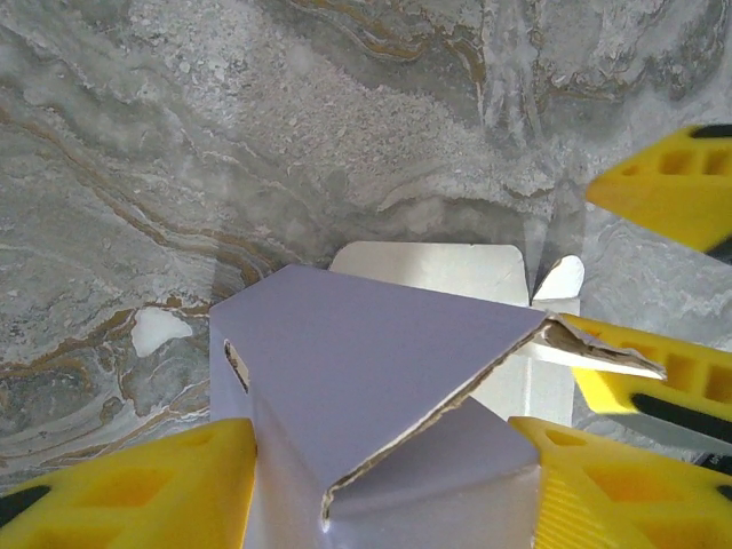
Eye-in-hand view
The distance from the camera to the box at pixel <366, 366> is 87 millimetres.
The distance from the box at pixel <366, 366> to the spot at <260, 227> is 119 millimetres.
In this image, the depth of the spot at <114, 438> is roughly 171 millimetres.
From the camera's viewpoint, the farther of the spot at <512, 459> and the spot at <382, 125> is the spot at <382, 125>.
